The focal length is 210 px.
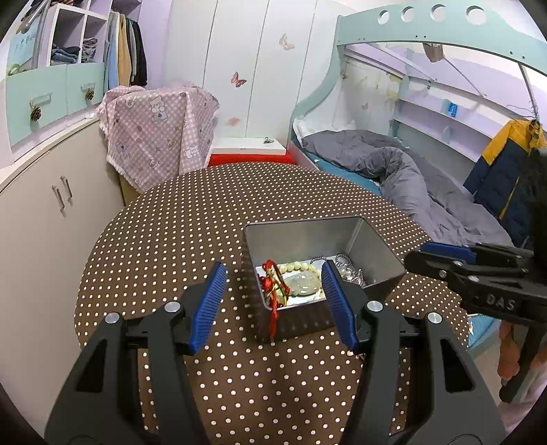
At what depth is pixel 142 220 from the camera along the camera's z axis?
0.910ft

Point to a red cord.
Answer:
(274,311)

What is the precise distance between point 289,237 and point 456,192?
4.301ft

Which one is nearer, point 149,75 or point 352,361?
point 352,361

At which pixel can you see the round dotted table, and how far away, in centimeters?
[203, 222], 29.6 centimeters

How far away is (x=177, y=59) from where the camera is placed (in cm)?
113.6

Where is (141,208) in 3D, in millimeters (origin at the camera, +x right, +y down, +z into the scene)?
(-212, -20, 299)

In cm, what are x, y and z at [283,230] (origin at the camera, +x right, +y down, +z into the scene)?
(1.0, 0.8, 21.8)

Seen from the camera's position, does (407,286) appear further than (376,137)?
No

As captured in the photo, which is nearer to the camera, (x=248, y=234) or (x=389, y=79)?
(x=248, y=234)

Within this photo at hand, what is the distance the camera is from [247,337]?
178 millimetres

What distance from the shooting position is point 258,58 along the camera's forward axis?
1306mm

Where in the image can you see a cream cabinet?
[39, 212]

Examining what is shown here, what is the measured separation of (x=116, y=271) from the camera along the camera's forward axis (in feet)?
0.654

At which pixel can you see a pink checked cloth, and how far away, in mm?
(157, 128), 849 mm

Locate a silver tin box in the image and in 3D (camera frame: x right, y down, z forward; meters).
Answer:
[372,247], at (0.112, 0.029, 0.227)

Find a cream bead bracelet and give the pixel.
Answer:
[300,268]

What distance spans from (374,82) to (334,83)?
18.76 inches

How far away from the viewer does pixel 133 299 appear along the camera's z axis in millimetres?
180

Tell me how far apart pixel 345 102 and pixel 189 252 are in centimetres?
197.2

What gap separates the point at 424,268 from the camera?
136 millimetres

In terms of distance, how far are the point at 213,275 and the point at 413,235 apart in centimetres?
37.9

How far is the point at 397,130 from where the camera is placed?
1906mm
